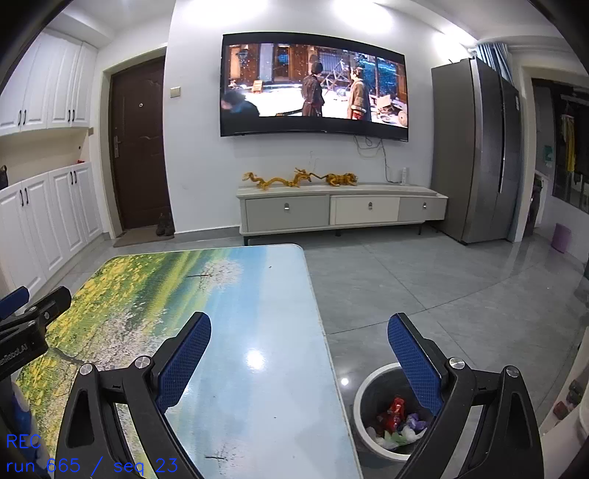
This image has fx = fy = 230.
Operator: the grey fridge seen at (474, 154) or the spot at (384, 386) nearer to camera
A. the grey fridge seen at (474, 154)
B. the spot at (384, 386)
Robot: B. the spot at (384, 386)
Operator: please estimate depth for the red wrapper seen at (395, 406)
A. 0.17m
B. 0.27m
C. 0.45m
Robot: C. 0.45m
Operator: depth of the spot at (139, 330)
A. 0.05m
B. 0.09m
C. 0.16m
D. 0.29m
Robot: D. 0.29m
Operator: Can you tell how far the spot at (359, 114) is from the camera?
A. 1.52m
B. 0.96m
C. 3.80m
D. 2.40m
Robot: A. 1.52m
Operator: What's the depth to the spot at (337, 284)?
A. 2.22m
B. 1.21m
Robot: B. 1.21m
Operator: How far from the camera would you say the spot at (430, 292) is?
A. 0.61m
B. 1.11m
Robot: B. 1.11m
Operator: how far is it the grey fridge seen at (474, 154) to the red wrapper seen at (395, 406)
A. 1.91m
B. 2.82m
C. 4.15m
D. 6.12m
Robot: A. 1.91m
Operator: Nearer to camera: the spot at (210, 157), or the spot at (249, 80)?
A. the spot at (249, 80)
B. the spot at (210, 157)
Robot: A. the spot at (249, 80)
